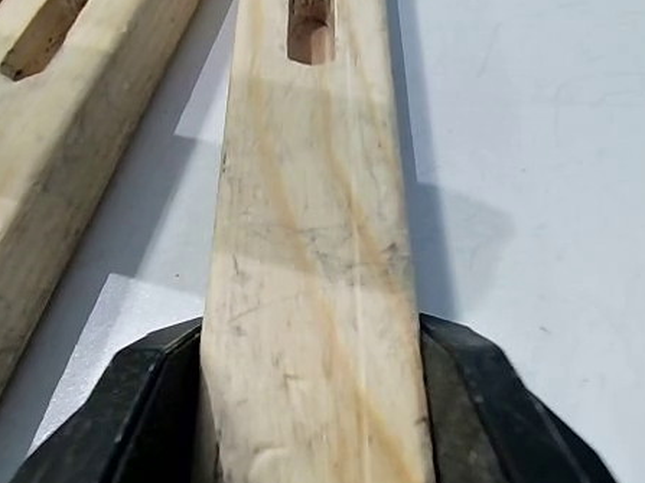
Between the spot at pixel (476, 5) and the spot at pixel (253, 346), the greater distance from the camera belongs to the spot at pixel (476, 5).
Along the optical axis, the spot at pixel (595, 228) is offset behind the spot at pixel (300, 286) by 0.032m.
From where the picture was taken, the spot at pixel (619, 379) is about 0.097m away.
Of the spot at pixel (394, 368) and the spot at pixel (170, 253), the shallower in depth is the spot at pixel (394, 368).
